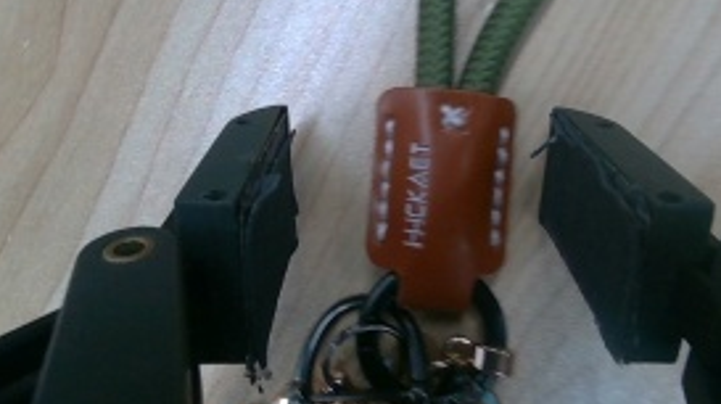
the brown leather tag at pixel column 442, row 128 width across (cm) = 2.4
